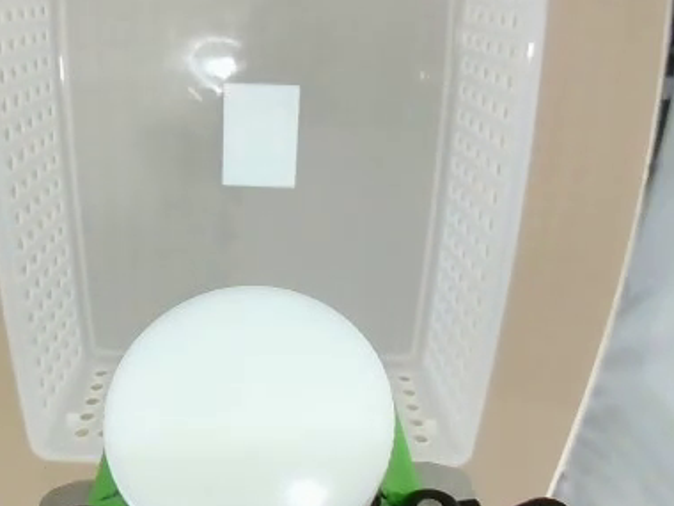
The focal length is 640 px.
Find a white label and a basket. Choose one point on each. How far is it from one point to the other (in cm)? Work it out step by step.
White label: pixel (263, 135), depth ~ 30.0 cm
Basket: pixel (25, 199), depth ~ 26.1 cm
Offset in the image plane ~ 10.7 cm
Depth offset = 30.0 - 26.1 = 3.9 cm
Distance = sqrt(offset in the image plane**2 + depth offset**2) = sqrt(10.7**2 + 3.9**2) = 11.4 cm
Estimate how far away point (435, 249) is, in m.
0.320
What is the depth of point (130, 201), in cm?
31.6
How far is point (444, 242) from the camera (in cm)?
31.2
